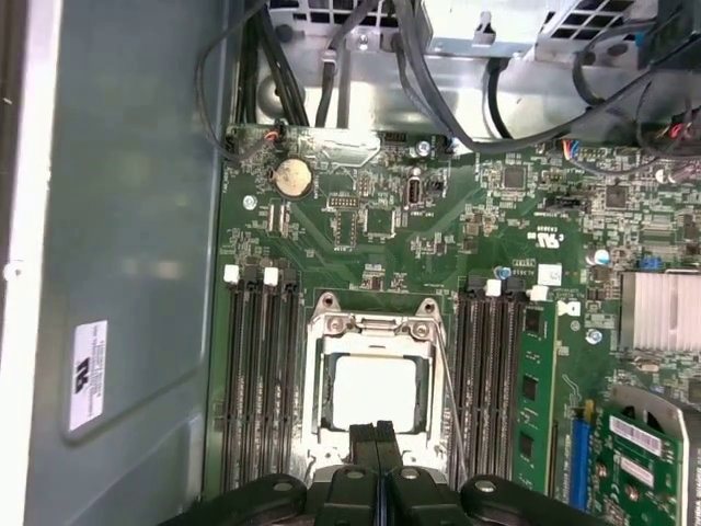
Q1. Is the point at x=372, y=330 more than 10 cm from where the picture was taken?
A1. Yes.

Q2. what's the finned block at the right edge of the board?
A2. It's a metal heatsink.

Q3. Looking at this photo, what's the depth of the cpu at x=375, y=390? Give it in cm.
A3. 22.9

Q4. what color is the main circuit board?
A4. The main circuit board is green.

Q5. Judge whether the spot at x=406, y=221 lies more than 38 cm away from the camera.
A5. No.

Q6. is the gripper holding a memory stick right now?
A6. No, there's no memory stick in the gripper.

